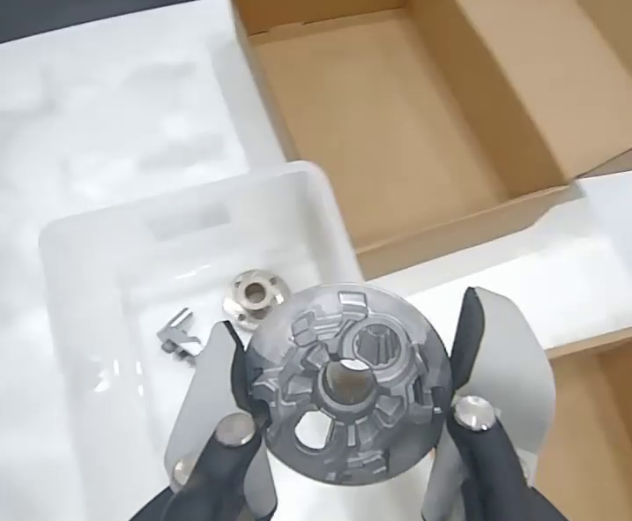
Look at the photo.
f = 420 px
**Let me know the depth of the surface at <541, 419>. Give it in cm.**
8.6 cm

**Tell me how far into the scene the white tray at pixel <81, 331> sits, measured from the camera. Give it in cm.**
35.0 cm

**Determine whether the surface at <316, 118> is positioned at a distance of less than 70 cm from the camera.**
yes

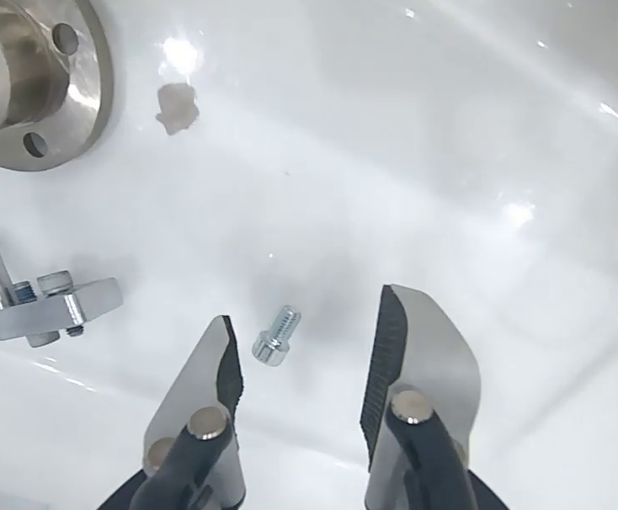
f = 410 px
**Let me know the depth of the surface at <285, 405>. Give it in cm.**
18.1 cm

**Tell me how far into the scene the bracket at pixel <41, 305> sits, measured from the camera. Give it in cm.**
14.0 cm

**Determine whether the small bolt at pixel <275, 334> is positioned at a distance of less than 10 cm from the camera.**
no

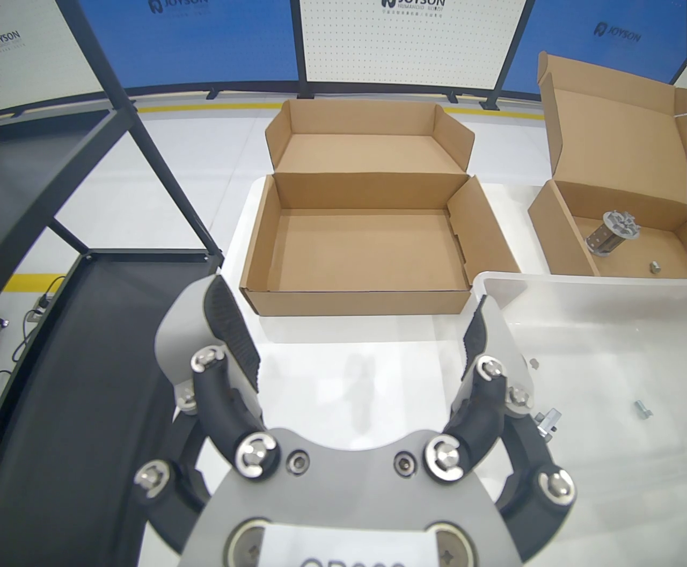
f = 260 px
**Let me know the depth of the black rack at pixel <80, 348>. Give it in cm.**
46.9 cm

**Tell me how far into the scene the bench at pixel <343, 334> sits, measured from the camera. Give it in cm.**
31.6 cm

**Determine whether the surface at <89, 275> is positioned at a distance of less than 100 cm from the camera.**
yes

